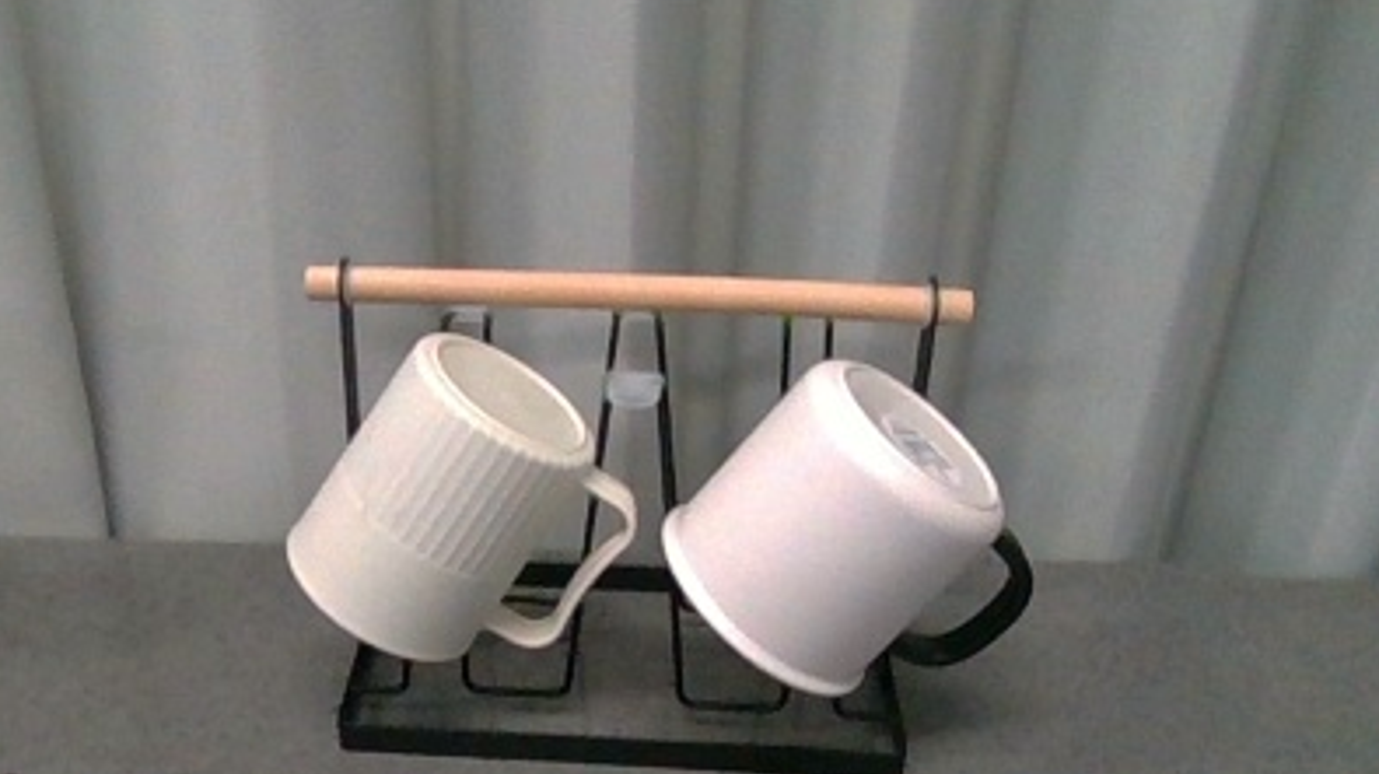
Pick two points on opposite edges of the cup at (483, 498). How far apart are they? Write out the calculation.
Real size ≈ 11.9 cm
Edge pixels: (379, 648), (558, 393)
Size in the image = √((558 - 379)² + (648 - 393)²) = 312 px
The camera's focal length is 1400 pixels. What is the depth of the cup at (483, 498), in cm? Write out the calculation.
Depth = focal length × real size / size in the image = 1400 × 11.9 / 312 = 53.4 cm
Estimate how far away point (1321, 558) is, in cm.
69.9
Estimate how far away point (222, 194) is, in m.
0.625
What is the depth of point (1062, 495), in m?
0.708
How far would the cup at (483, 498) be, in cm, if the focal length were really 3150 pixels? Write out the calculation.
Depth = focal length × real size / size in the image = 3150 × 11.9 / 312 = 120.1 cm
